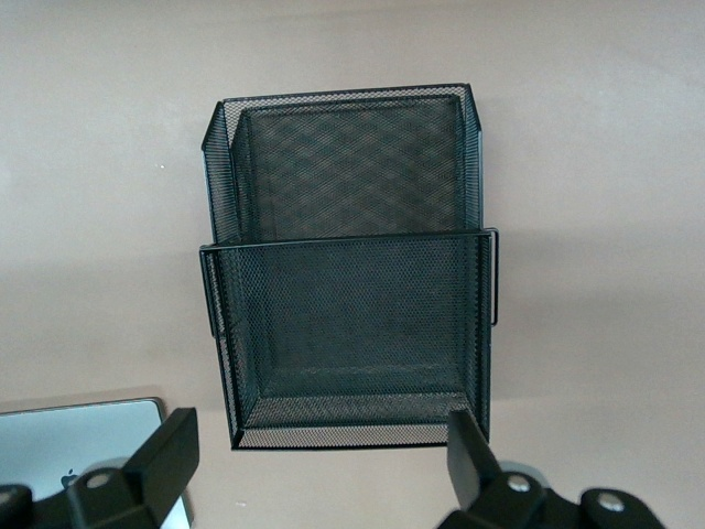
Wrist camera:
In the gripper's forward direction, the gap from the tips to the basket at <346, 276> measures 14 inches.
